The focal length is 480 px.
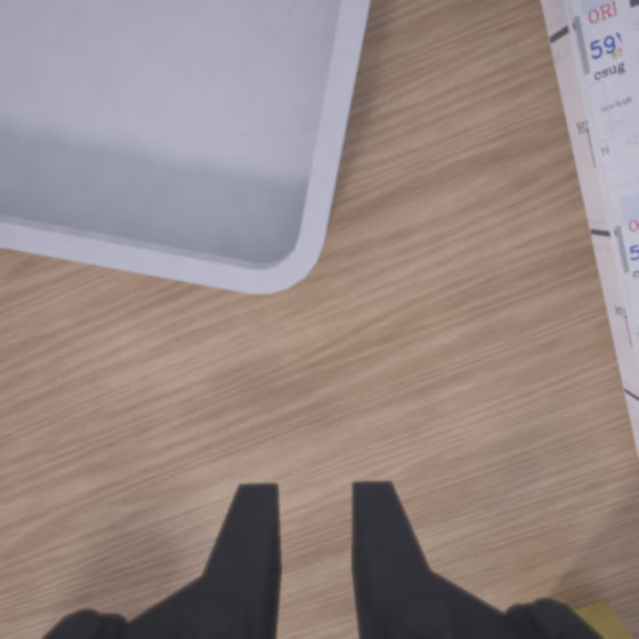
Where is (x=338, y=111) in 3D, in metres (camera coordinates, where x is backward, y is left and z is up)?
(-0.116, -0.005, 0.050)

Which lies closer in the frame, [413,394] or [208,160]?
[208,160]

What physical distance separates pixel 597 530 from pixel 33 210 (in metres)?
0.205

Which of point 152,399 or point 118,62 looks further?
point 152,399

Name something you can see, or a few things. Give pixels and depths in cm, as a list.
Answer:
- tray (176, 134): 12.8 cm

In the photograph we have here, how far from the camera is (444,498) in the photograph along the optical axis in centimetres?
16.1

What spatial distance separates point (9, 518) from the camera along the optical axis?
16.2 centimetres

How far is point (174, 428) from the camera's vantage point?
0.154 metres

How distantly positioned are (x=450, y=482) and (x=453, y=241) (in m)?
0.080

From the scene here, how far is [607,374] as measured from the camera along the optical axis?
150mm

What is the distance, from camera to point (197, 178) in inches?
5.17

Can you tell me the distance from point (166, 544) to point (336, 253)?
0.379 ft

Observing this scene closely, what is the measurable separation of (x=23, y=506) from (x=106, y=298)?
0.262ft

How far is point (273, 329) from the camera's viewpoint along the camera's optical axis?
0.146 meters

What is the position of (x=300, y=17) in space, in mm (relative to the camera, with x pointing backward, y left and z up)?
(-121, 5, 76)

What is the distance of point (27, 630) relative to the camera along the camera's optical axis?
0.571 feet

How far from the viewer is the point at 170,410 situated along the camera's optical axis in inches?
5.99
